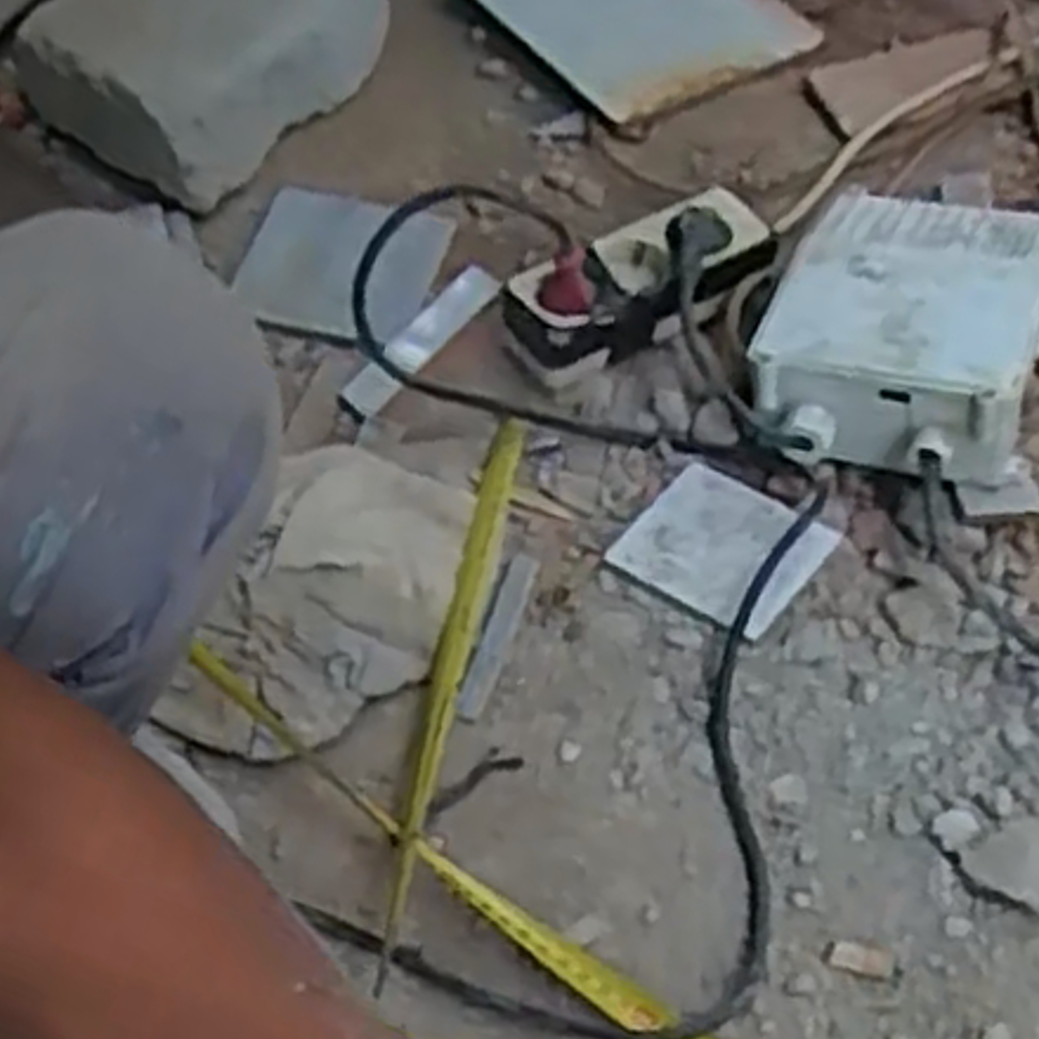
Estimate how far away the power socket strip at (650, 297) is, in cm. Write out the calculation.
Edge pixels: (507, 343), (770, 227)
Physical size ≈ 16.0 cm
Size in pixels = √((770 − 507)² + (343 − 227)²) = 287 px
Focal length ≈ 1580 px
Distance = focal length × physical size / size in pixels = 1580 × 16.0 / 287 = 88.1 cm
